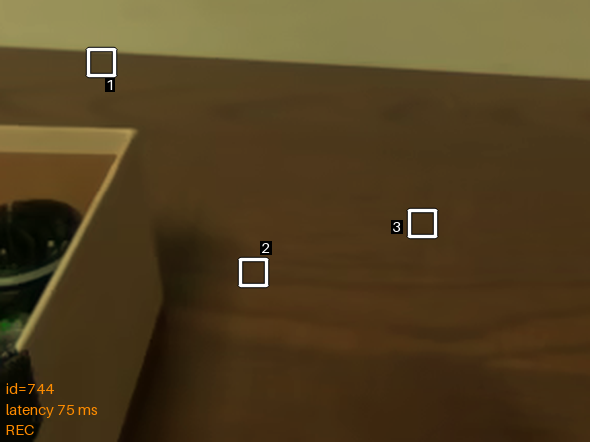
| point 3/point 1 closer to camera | point 3 |
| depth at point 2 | 38.3 centimeters |
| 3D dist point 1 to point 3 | 36.3 centimeters |
